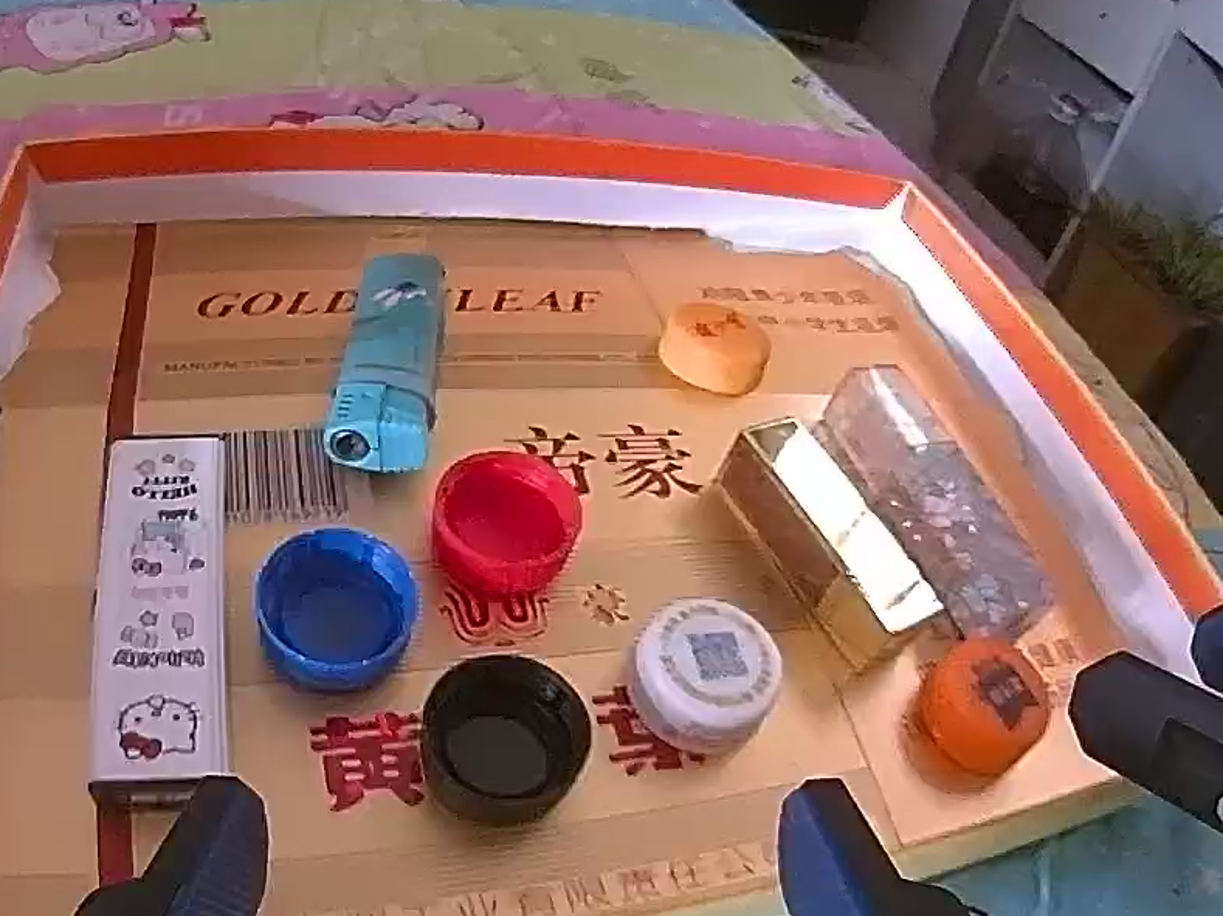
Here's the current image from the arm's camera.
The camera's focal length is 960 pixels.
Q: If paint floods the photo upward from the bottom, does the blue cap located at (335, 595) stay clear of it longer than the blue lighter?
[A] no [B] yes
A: A
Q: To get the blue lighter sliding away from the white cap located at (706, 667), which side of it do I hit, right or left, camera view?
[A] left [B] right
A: B
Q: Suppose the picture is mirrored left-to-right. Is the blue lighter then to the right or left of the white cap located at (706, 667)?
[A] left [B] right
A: B
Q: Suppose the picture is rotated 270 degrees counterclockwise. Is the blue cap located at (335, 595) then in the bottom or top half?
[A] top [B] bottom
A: A
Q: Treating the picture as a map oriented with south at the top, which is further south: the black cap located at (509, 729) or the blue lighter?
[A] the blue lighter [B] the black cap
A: A
